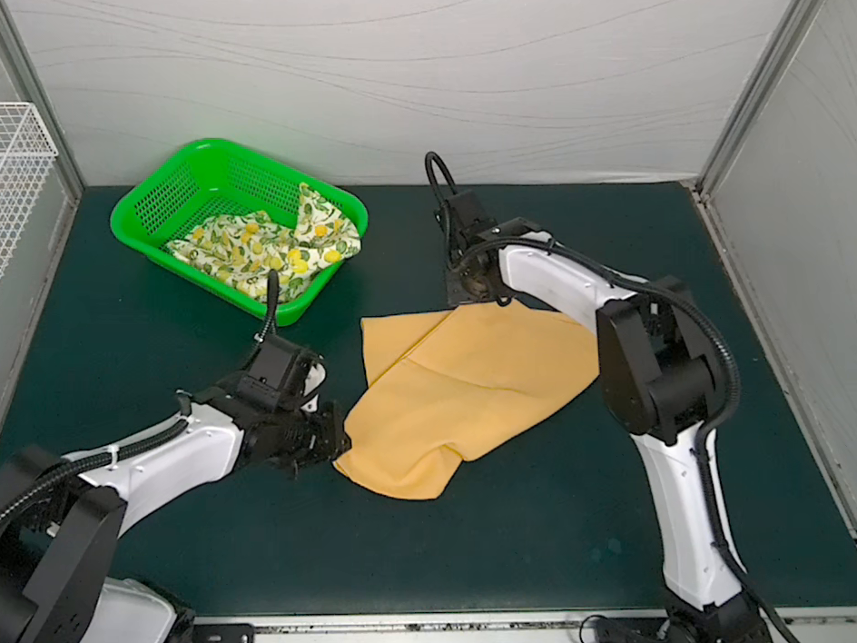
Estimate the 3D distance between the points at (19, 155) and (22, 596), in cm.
48.4
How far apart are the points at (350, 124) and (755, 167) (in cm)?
70.6
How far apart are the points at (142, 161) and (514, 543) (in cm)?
86.7
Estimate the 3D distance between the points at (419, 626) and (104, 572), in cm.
47.0
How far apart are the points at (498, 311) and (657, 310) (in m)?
0.38
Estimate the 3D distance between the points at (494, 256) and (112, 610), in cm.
51.6
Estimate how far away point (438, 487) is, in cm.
87.2
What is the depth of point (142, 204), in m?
1.11
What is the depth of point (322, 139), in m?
1.20
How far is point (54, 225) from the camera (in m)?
1.21
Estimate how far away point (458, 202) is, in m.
0.87
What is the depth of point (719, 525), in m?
0.64
